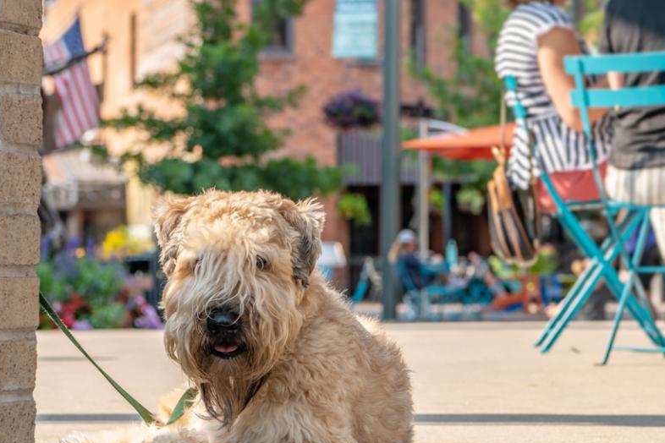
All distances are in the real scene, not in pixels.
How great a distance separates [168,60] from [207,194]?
101 ft

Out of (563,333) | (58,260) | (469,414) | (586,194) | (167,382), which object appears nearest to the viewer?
(469,414)

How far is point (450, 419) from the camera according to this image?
5.29 metres

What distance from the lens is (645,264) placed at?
16024mm

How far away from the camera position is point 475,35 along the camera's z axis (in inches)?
1341

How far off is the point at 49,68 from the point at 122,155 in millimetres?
2605

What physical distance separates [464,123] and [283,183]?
10.9 metres

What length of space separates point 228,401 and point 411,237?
70.4ft

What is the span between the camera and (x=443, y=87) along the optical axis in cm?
3079

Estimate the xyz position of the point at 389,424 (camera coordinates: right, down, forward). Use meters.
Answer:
(0.16, 0.58, 4.04)

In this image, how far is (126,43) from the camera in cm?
3946

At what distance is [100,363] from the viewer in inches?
298

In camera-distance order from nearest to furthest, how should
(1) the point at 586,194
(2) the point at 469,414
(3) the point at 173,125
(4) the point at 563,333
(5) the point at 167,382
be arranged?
(2) the point at 469,414 < (5) the point at 167,382 < (1) the point at 586,194 < (4) the point at 563,333 < (3) the point at 173,125

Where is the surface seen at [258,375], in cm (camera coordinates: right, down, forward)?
(-19, 39, 363)

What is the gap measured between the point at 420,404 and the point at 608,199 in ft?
6.53

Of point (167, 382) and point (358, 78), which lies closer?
point (167, 382)

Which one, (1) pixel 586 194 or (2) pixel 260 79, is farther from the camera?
(2) pixel 260 79

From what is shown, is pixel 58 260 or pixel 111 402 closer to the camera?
pixel 111 402

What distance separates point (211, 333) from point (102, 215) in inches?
1547

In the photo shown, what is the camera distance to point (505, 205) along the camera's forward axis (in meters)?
7.69

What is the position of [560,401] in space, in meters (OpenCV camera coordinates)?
(0.91, 0.72, 5.69)

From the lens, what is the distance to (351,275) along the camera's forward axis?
33143 millimetres

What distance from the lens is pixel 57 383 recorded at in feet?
21.4
